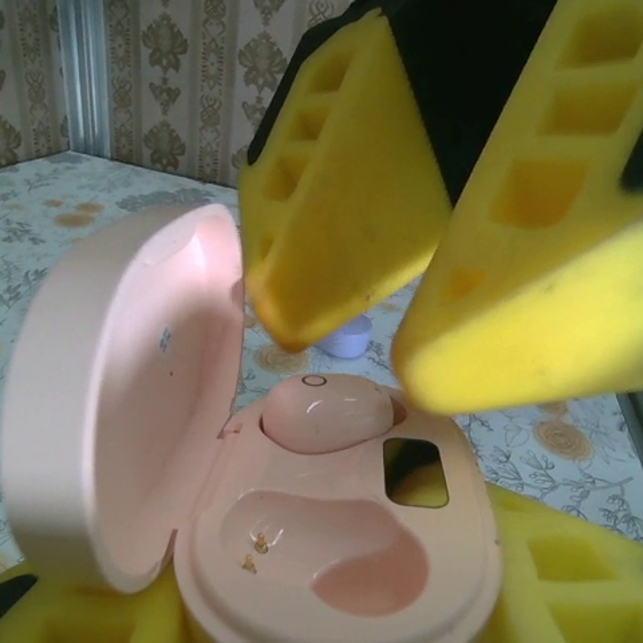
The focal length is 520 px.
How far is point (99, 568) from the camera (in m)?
0.049
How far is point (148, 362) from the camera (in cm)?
6.5
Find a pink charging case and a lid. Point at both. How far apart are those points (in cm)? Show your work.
Pink charging case: at (130, 469), depth ≈ 5.8 cm
Lid: at (123, 367), depth ≈ 5.6 cm
Offset in the image plane ≈ 1.2 cm
Depth offset = 5.8 − 5.6 = 0.2 cm
Straight-line distance = √(offset in the image plane² + depth offset²) = √(1.2² + 0.2²) = 1.2 cm
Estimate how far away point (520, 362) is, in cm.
6.6
